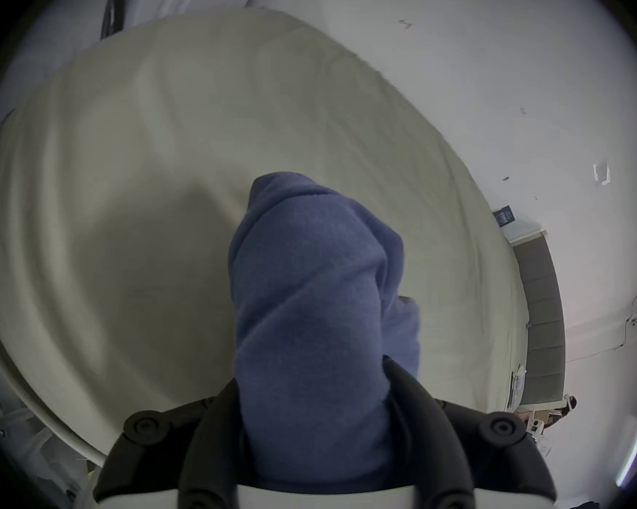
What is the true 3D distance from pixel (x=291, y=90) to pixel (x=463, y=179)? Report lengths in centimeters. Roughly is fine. ~76 cm
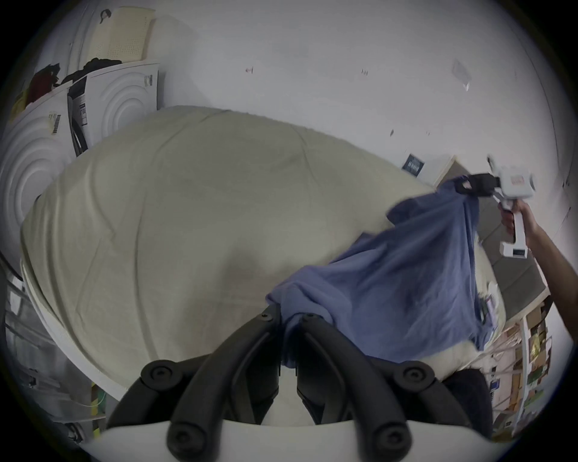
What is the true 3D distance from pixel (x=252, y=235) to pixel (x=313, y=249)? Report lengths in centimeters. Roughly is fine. ~10 cm
